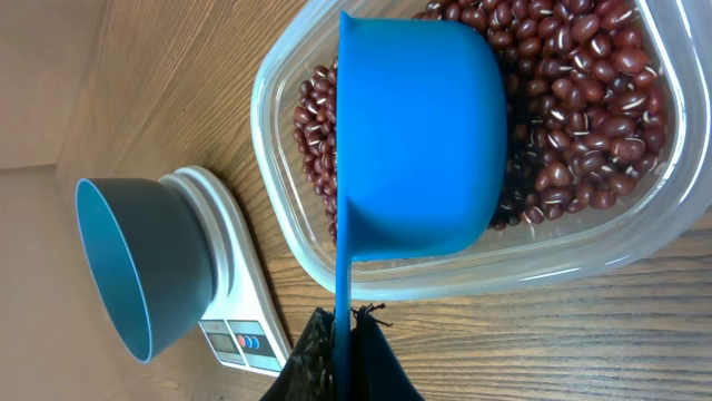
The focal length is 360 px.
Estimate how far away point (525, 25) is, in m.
0.114
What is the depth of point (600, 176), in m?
0.107
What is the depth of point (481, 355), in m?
0.204
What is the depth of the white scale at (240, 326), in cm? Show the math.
True size ≈ 21.5 cm
Edges: (184, 168), (258, 372)
Size in the image = √((258 − 184)² + (372 − 168)²) = 217 px
Depth = focal length × true size / size in the image = 360 × 21.5 / 217 = 35.7 cm
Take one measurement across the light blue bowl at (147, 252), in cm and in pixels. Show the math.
True size ≈ 13.6 cm
Edges: (120, 179), (178, 337)
Size in the image = √((178 − 120)² + (337 − 179)²) = 168 px
